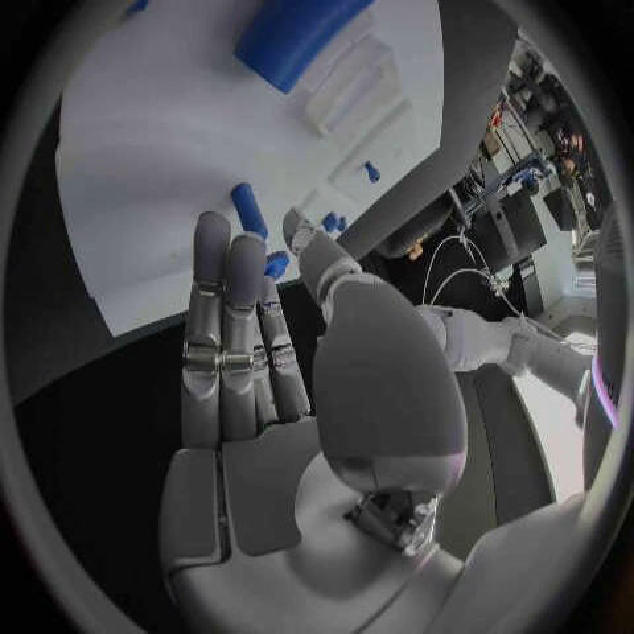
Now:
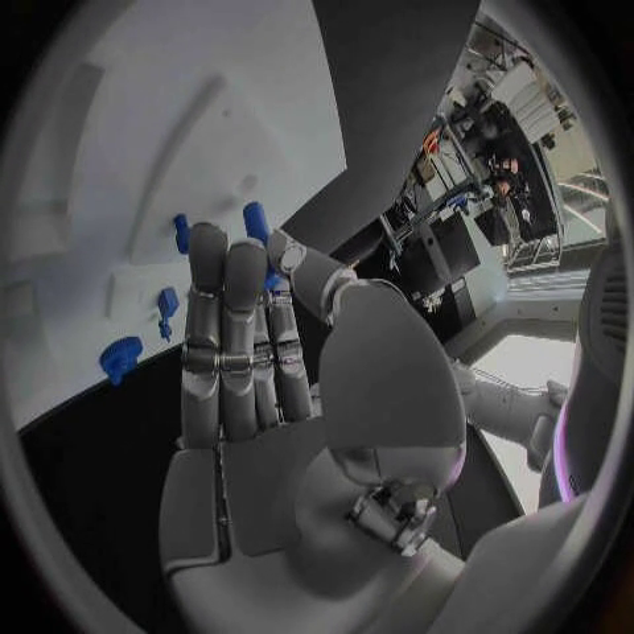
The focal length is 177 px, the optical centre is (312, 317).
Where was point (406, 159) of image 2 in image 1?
[478, 135]
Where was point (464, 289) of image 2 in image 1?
[532, 276]
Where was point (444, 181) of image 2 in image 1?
[510, 155]
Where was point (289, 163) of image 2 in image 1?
[414, 143]
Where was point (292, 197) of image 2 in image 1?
[408, 164]
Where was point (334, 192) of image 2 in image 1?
[428, 163]
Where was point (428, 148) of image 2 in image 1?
[492, 121]
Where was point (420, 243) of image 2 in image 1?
[489, 217]
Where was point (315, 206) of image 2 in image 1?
[415, 173]
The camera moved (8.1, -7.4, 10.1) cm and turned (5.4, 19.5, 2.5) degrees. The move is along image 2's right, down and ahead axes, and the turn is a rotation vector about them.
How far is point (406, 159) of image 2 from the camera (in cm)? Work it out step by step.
Same point in image 1: (478, 135)
Lens distortion: too large to triangulate
Depth by eye: about 23.6 cm
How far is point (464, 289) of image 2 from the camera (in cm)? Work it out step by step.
Same point in image 1: (532, 276)
Lens distortion: too large to triangulate
Depth by eye: about 226.5 cm
